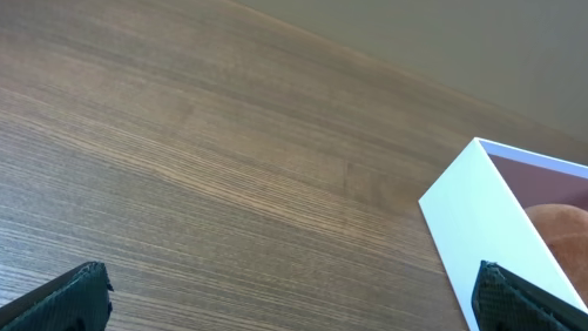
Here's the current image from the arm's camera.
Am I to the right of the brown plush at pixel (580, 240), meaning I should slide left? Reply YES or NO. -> NO
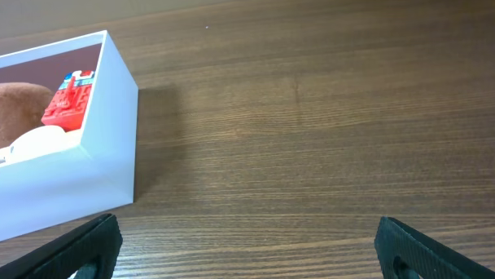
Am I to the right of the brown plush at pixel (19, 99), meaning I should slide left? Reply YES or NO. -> YES
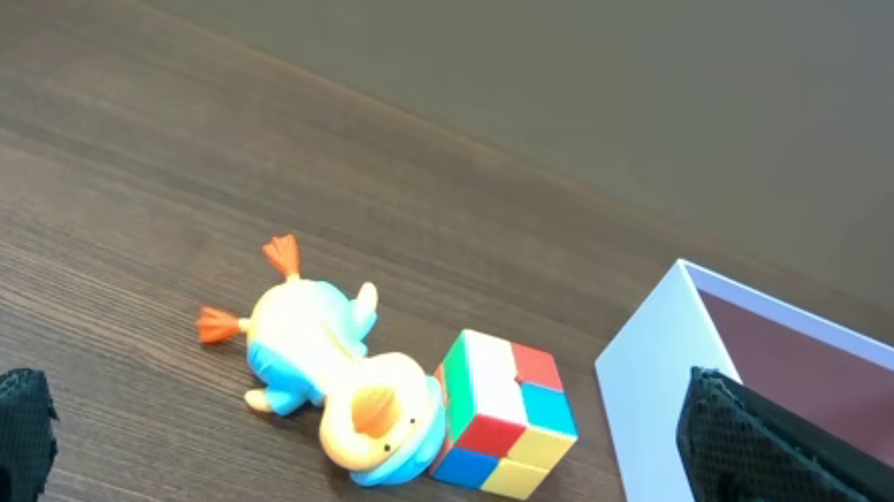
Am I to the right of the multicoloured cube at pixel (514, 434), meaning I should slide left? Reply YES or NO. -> NO
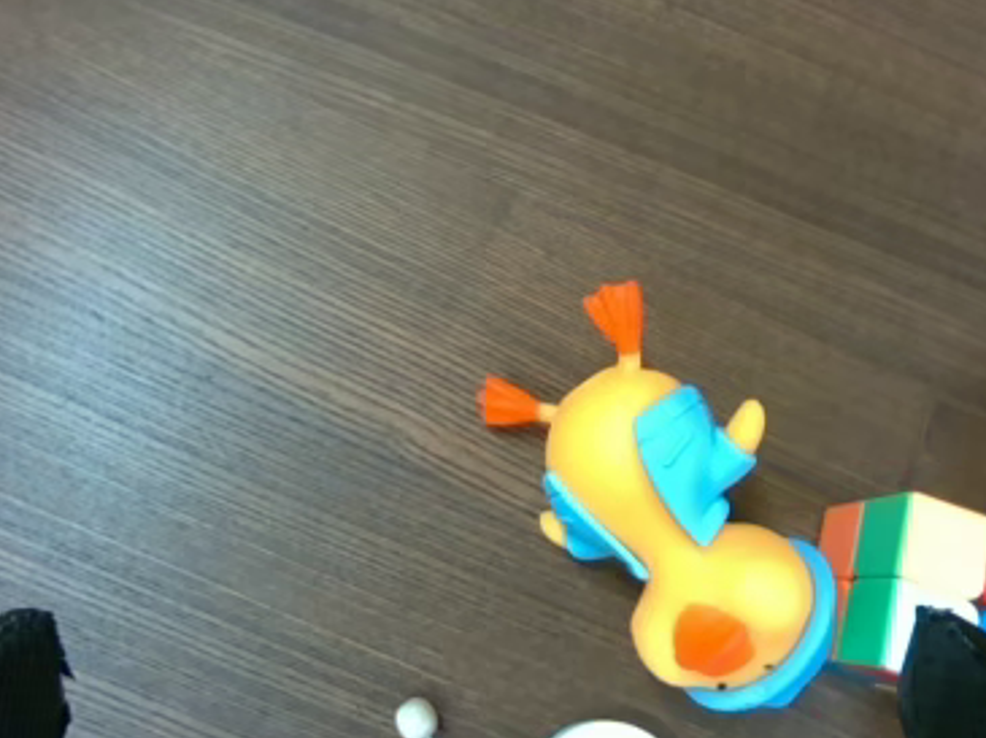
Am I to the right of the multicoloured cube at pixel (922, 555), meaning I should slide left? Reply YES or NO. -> NO
